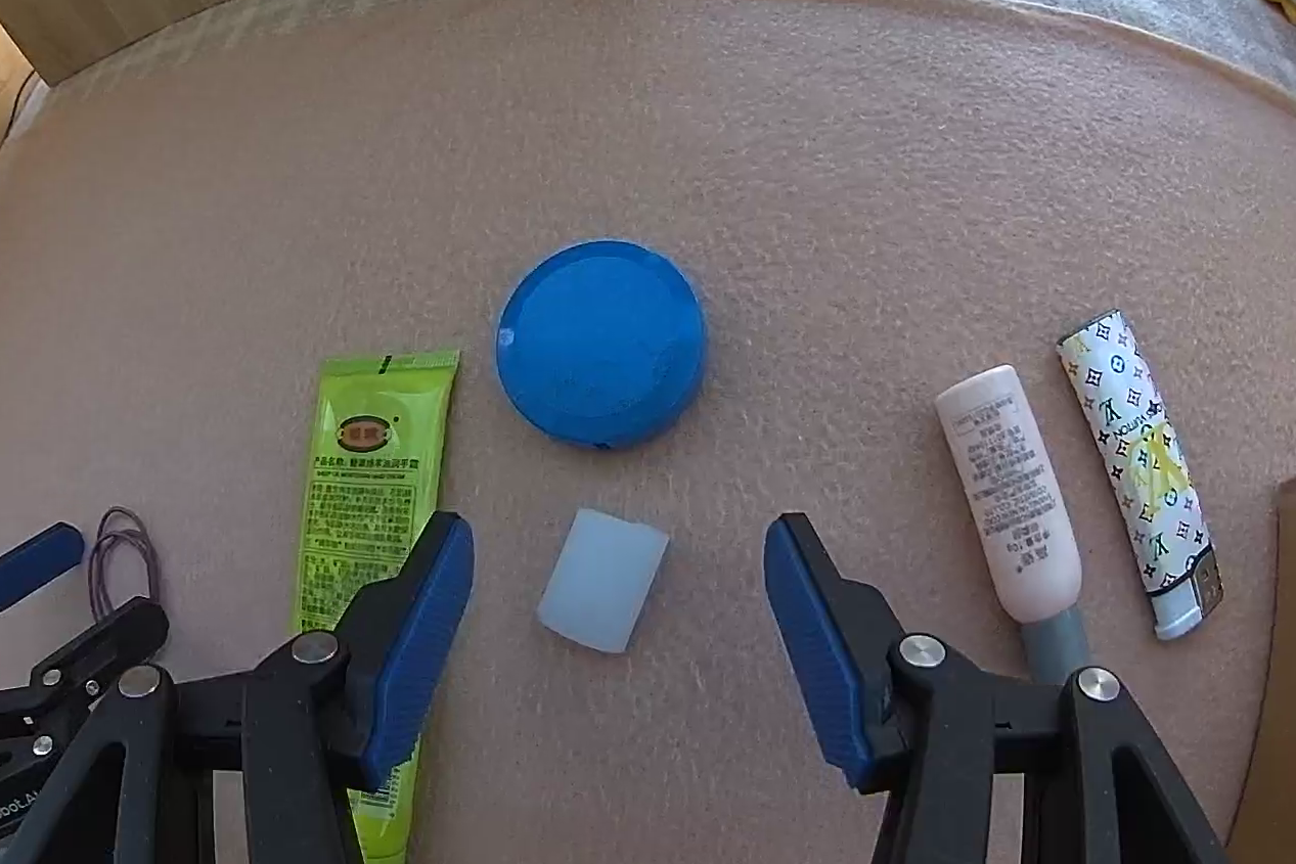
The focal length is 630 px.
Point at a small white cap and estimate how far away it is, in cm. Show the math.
Location: (601, 579)
Edge pixels: (555, 561), (647, 598)
Apparent span = sqrt((647 - 555)**2 + (598 - 561)**2) = 99 px
True span ~ 2.2 cm
Distance = focal length * true span / apparent span = 630 * 2.2 / 99 = 14.0 cm
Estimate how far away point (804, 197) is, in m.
0.16
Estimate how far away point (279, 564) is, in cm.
16.1
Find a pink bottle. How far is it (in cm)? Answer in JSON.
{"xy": [1009, 496], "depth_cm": 11.0}
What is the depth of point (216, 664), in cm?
15.6
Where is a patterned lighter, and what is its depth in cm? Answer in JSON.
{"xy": [1138, 471], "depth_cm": 10.9}
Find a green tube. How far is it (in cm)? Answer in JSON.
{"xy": [368, 512], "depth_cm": 15.0}
